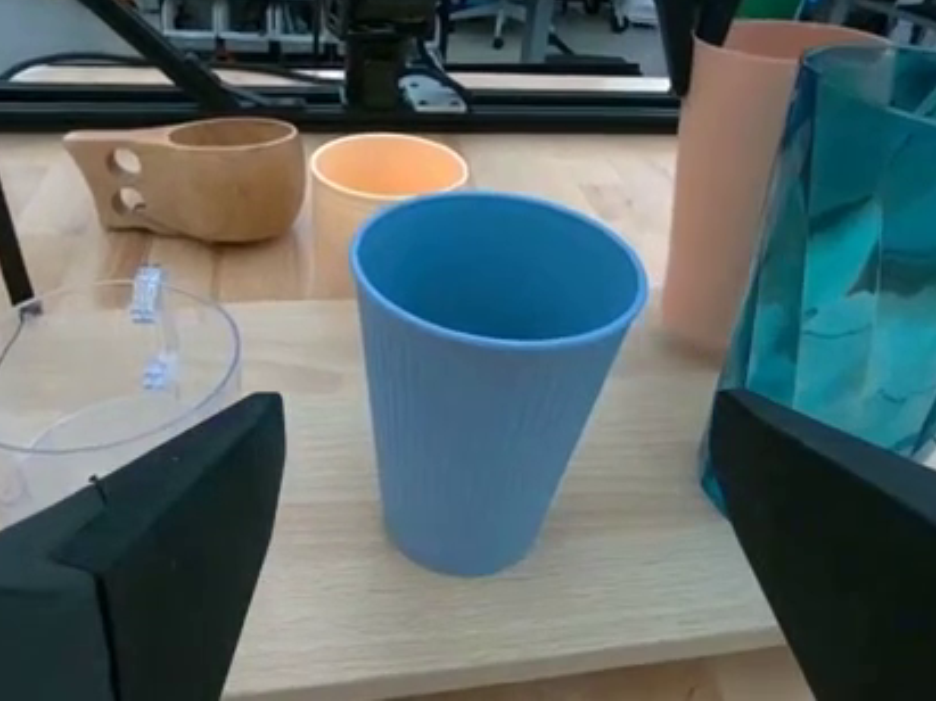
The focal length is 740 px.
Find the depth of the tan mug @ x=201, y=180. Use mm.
458mm
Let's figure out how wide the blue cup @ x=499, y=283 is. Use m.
0.067m
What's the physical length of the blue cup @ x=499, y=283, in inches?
4.5in
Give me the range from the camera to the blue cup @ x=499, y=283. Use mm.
249mm
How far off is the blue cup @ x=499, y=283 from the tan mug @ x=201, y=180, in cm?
27.5cm
